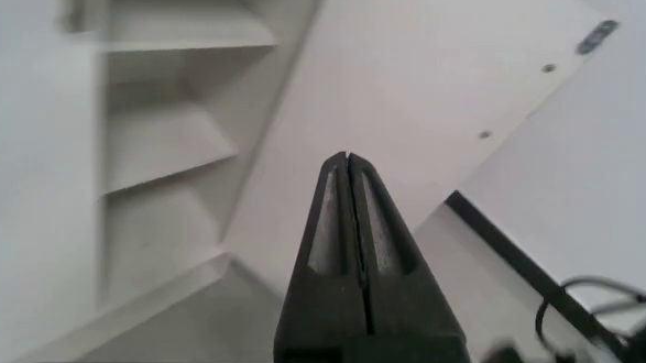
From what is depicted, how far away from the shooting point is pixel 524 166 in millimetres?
1139

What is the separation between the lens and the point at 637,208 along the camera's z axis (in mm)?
966

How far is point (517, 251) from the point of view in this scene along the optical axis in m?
1.21

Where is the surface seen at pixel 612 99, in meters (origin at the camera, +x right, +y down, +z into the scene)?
(0.773, -0.219, 0.955)

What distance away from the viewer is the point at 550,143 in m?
1.07

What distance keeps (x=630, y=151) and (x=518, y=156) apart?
0.891ft

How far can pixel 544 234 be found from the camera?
1152 mm

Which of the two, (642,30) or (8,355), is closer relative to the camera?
(8,355)

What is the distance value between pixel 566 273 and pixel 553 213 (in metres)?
0.20

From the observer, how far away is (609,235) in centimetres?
103.8

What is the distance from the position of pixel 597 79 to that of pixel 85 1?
3.859ft

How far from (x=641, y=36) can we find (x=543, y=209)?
1.706 ft

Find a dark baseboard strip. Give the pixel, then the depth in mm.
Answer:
(517, 265), 1199 mm

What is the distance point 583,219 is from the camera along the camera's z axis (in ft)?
3.51

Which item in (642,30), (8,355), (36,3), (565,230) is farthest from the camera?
(565,230)

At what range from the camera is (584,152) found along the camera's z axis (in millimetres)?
1025

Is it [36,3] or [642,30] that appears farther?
[642,30]

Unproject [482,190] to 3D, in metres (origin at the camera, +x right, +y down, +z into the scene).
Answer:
(0.551, 0.032, 1.246)

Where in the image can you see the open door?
[408,88]
